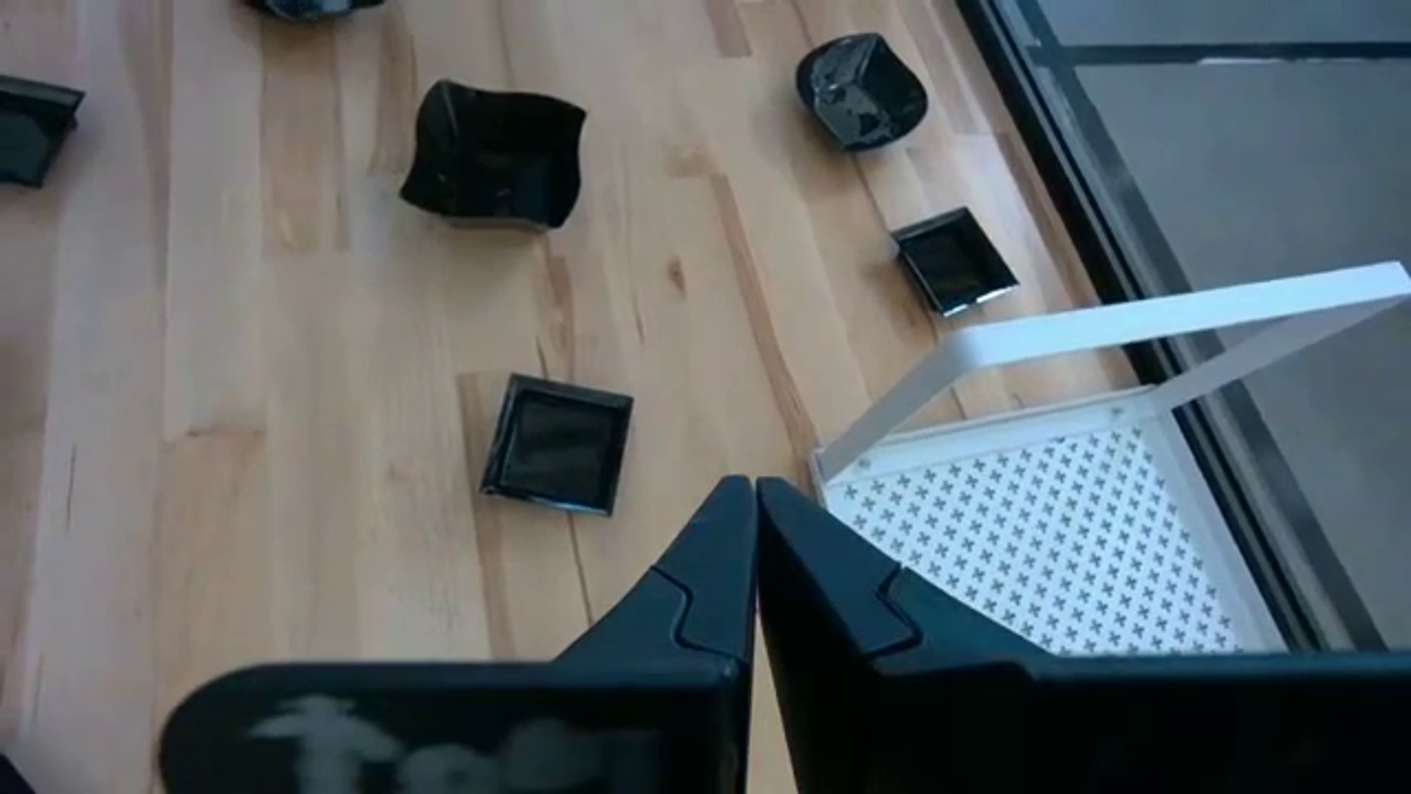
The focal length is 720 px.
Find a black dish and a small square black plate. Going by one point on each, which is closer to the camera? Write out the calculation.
Black dish: pixel (860, 89), depth ≈ 47.3 cm
Small square black plate: pixel (561, 431), depth ≈ 35.5 cm
Comparison: 35.5 < 47.3
Closer to the camera: small square black plate
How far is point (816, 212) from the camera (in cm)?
44.8
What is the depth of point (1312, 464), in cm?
157.2
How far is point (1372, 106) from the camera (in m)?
2.046
